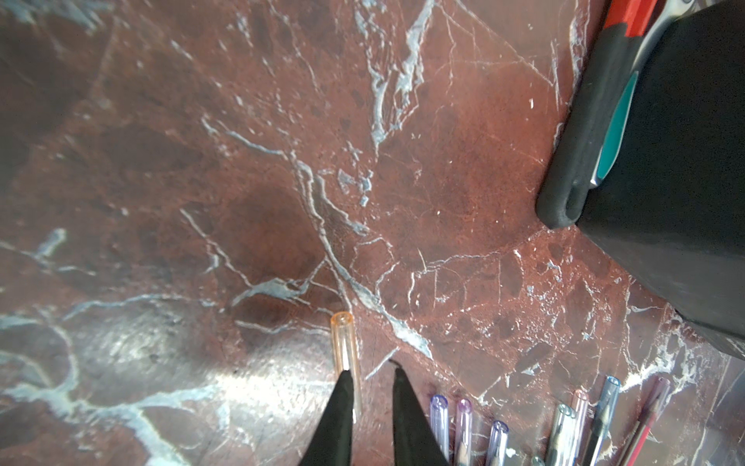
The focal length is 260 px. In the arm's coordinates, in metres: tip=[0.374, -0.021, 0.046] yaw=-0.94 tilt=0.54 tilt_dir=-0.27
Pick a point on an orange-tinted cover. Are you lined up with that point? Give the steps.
Orange-tinted cover: pixel (343, 343)
Spot straight below the gripper: (348, 344)
Gap right in the picture ≈ -0.002 m
Gap up in the picture ≈ 0.000 m
Picture right, in the arm's axes = (cos(yaw), sin(yaw)) = (cos(-0.94), sin(-0.94)) = (0.590, -0.808)
Picture up, in the arm's axes = (-sin(yaw), cos(yaw)) = (0.808, 0.590)
Move = gap right · picture right + gap up · picture up = -0.002 · (0.590, -0.808) + 0.000 · (0.808, 0.590) = (-0.001, 0.002) m
Target = tip + move = (0.374, -0.021) + (-0.001, 0.002) = (0.373, -0.019) m
Length of the move = √((-0.001)² + 0.002²) = 0.002 m
Lined up (within 0.02 m)? 0.002 < 0.02, so yes
